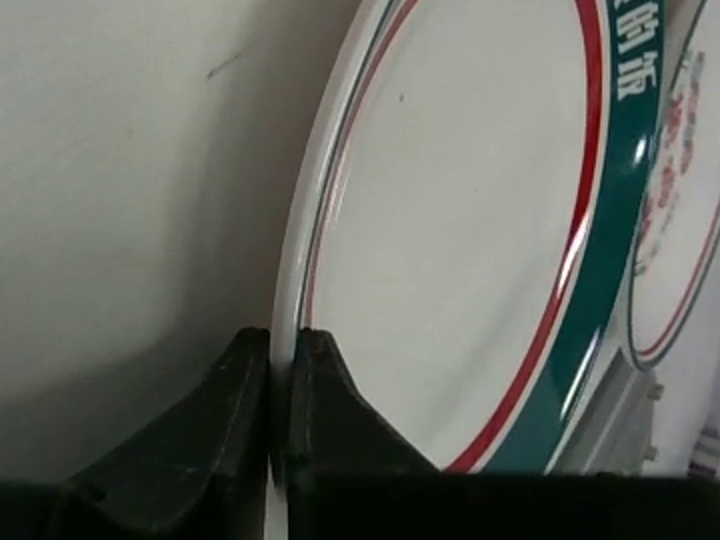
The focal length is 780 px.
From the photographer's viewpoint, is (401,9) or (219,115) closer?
(219,115)

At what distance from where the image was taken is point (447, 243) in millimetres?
189

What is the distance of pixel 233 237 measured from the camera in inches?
5.11

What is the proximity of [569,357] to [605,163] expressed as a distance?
6.8 centimetres

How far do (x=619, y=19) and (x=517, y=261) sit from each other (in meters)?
0.08

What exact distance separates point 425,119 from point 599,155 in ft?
0.39

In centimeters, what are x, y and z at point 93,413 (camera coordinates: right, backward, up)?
(-4.0, -11.3, -2.1)

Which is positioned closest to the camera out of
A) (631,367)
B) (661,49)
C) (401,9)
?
(401,9)

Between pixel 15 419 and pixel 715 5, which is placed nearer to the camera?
pixel 15 419

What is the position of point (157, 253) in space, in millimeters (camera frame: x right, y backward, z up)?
(-30, -115, 3)

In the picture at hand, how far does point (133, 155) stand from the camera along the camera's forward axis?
10.7cm

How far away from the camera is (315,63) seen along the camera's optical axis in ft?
0.44

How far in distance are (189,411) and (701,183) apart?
1.284 feet

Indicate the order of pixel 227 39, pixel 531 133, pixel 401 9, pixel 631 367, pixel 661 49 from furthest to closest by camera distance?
pixel 631 367, pixel 661 49, pixel 531 133, pixel 401 9, pixel 227 39

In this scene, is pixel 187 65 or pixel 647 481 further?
pixel 187 65

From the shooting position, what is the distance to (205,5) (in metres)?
0.11

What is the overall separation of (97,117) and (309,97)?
4.5 cm

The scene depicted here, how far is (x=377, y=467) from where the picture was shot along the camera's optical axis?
0.273 ft

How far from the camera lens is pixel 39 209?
96mm

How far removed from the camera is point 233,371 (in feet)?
0.39

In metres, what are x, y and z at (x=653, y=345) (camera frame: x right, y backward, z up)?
(0.150, -0.410, -0.038)

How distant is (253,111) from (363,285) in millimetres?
50

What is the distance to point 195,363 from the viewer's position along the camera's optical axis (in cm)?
13.1
